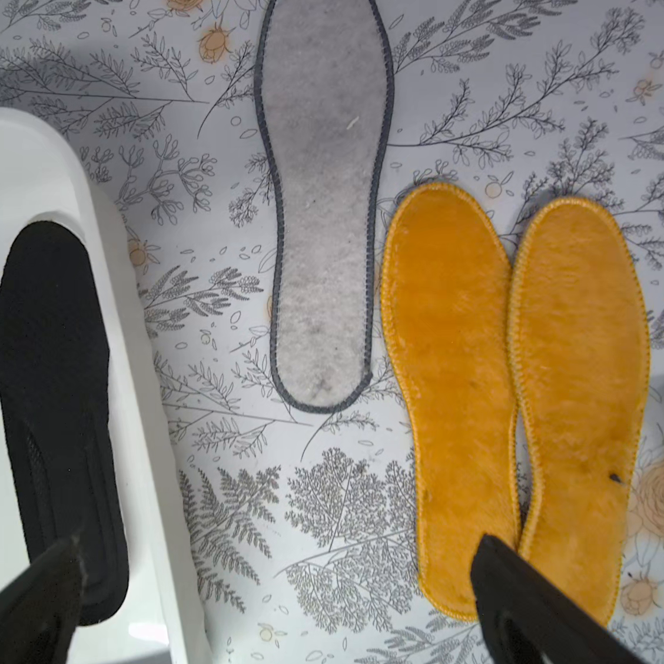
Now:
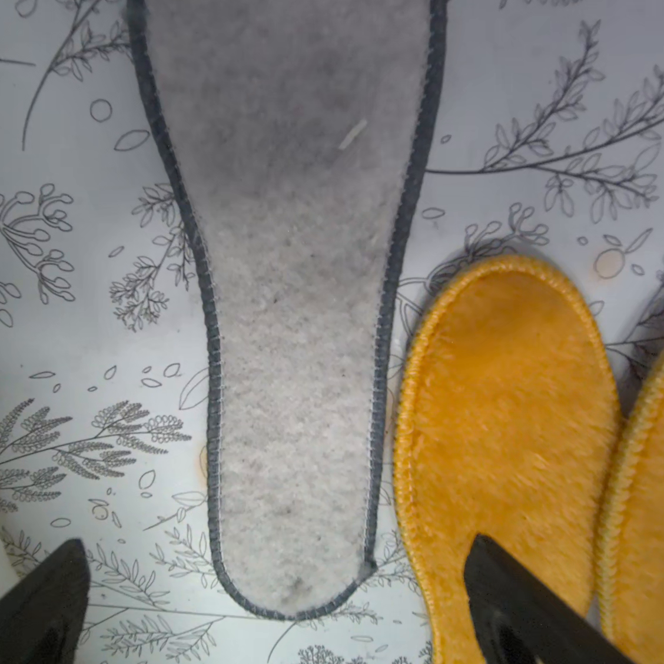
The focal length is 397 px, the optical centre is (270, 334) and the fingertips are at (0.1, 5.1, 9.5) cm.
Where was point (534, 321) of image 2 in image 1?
[453, 214]
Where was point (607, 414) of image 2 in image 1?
[502, 268]
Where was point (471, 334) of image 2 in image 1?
[419, 222]
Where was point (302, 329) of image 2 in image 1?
[327, 216]
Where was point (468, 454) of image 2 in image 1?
[422, 290]
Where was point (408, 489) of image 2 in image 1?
[389, 318]
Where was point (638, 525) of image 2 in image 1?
[528, 330]
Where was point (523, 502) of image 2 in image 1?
[458, 322]
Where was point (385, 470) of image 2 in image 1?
[376, 311]
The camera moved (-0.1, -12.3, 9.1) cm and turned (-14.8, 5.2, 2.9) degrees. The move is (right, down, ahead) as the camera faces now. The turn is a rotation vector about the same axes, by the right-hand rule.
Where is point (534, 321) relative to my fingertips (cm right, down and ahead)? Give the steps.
Match in image 1: (453, 214)
Lens distortion: small
Corrected for the turn = (453, 214) rotated by (14.8, -5.2, -2.9) degrees = (421, 88)
Shift in y = 88 - 321 = -233 px
Pixels from centre = 88 - 334 = -246 px
Depth = (focal length * move down - pixels from centre * move ahead) / shift = (397 * (-12.3) - (-246) * 9.1) / (-233) = (-4883.1 - (-2238.6)) / (-233) = -2644.5 / (-233) = 11.3 cm
Right of the camera = (x - centre x) * depth / focal length = (534 - 270) * 11.3 / 397 = 7.5 cm
Down from the camera = (y - centre y) * depth / focal length = (321 - 334) * 11.3 / 397 = -0.4 cm
From the fingertips = (right, down, depth) - fingertips = (7.5, -0.4, 11.3) - (0.1, 5.1, 9.5) = (7.4, -5.5, 1.8) cm
Would the fingertips close on that exact spot? no
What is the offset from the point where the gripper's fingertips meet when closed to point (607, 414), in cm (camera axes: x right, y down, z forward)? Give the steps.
Match in image 1: (502, 268)
Lens distortion: small
Corrected for the turn = (502, 268) rotated by (14.8, -5.2, -2.9) degrees = (466, 150)
Shift in y = 150 - 414 = -264 px
Pixels from centre = 150 - 334 = -184 px
Depth = (focal length * move down - pixels from centre * move ahead) / shift = (397 * (-12.3) - (-184) * 9.1) / (-264) = (-4883.1 - (-1674.4)) / (-264) = -3208.7 / (-264) = 12.2 cm
Right of the camera ~ 10.4 cm
Down from the camera ~ 2.3 cm
From the fingertips = (right, down, depth) - fingertips = (10.4, 2.3, 12.2) - (0.1, 5.1, 9.5) = (10.3, -2.8, 2.7) cm
Would the fingertips close on that exact spot? no
